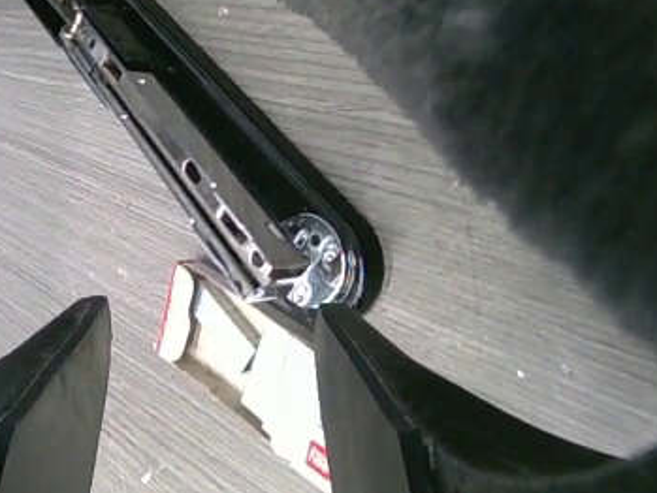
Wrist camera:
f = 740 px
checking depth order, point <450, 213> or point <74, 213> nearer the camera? Point <450, 213>.
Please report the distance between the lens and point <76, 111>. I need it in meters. 0.306 m.
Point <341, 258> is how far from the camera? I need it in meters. 0.213 m.
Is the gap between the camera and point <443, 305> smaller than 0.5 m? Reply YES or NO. YES.
